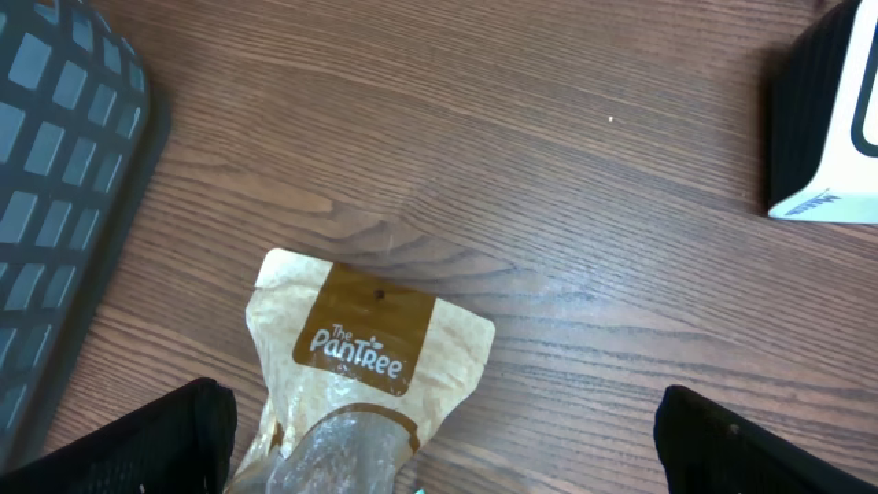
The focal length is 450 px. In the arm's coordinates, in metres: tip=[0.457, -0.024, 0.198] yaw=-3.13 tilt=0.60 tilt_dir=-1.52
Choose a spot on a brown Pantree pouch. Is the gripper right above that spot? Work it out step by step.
Brown Pantree pouch: at (373, 350)
Going straight down, the gripper lands at: (446, 346)
Error right in the picture ≈ -0.041 m
Error up in the picture ≈ -0.002 m
Picture right, in the arm's axes = (cos(yaw), sin(yaw)) = (cos(-3.13), sin(-3.13)) = (-1.000, -0.012)
Picture up, in the arm's axes = (-sin(yaw), cos(yaw)) = (0.012, -1.000)
Move = error right × picture right + error up × picture up = -0.041 × (-1.000, -0.012) + (-0.002) × (0.012, -1.000) = (0.041, 0.002) m
New position = tip + move = (0.457, -0.024) + (0.041, 0.002) = (0.498, -0.022) m
Length of the move = √(0.041² + 0.002²) = 0.041 m
Lined up (within 0.02 m)? 0.041 ≥ 0.02, so no
